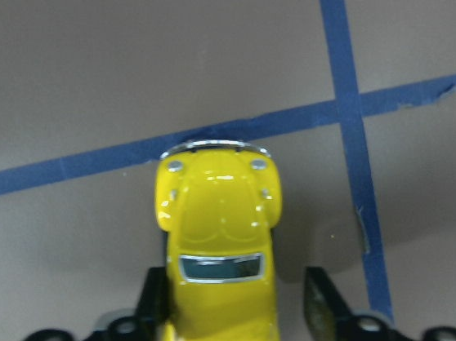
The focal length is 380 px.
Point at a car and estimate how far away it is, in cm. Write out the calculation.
Position in the image: (217, 186)
Edge pixels: (167, 242), (271, 242)
Size in the image = 271 − 167 = 104 px
Real size ≈ 3.9 cm
Depth = focal length × real size / size in the image = 380 × 3.9 / 104 = 14.2 cm
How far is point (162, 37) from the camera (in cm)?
16.0
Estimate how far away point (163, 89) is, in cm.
16.3
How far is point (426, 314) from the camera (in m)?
0.181
